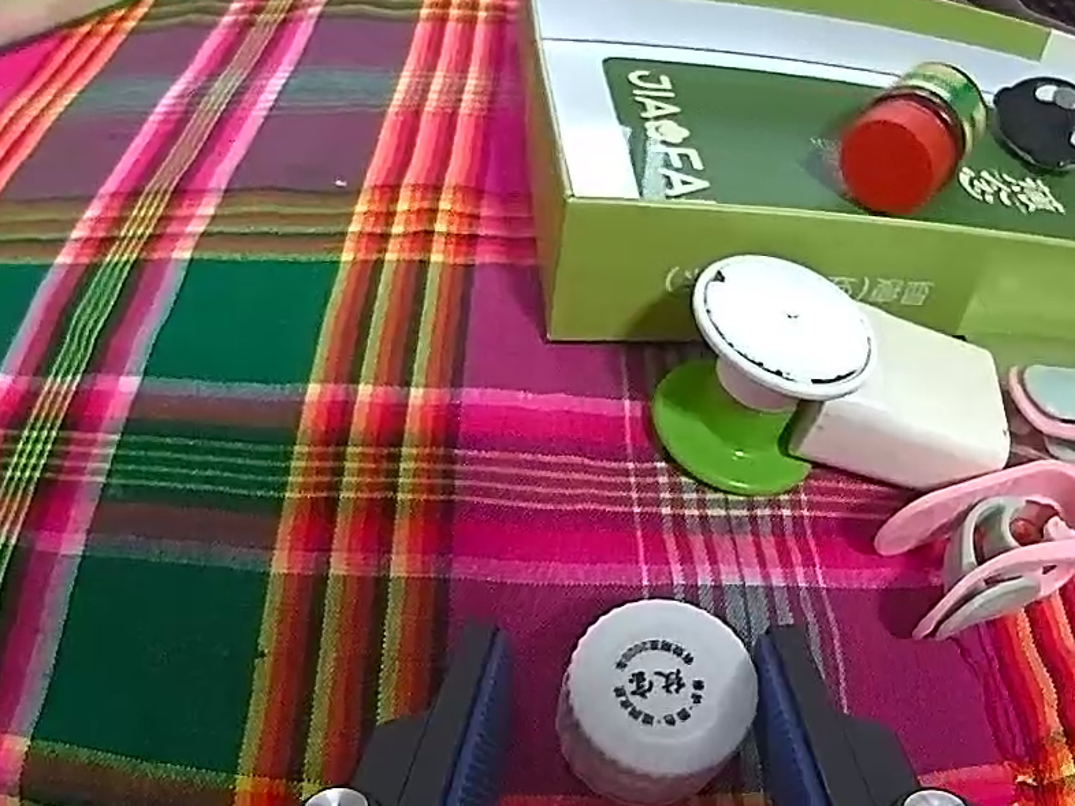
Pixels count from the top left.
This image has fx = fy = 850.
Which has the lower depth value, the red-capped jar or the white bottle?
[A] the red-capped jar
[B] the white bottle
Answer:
B
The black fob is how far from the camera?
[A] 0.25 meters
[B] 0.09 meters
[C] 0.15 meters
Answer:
A
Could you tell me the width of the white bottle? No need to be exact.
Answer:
0.03 meters.
